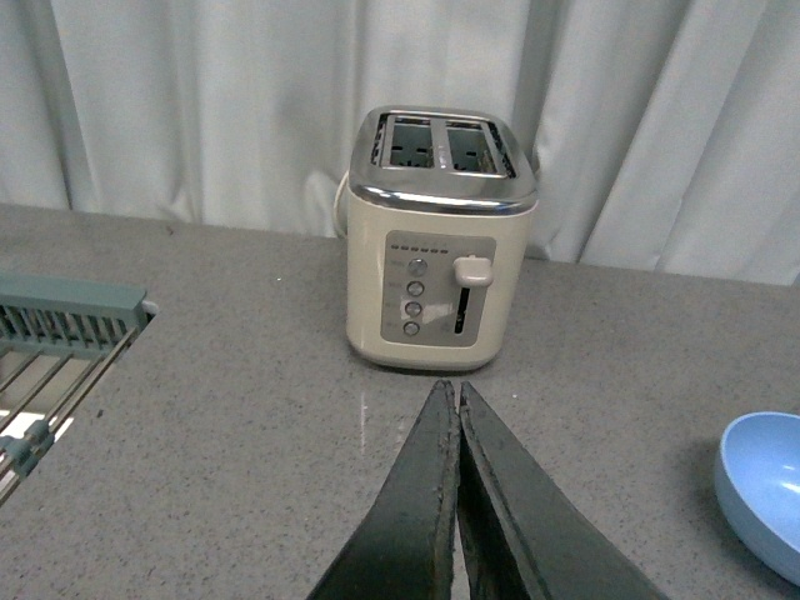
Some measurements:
Question: Which object lies further away from the lens, the cream toaster or the dish rack?
Answer: the dish rack

Question: What does the cream toaster measure across in inches?
Answer: 5.6 inches

Question: Tell me how far into the scene the blue bowl sits, measured from the camera. (Unit: inches)
Answer: 15.3 inches

Question: Between the blue bowl at (756, 474) and the dish rack at (65, 328), what's the distance in inches?
Answer: 27.3 inches

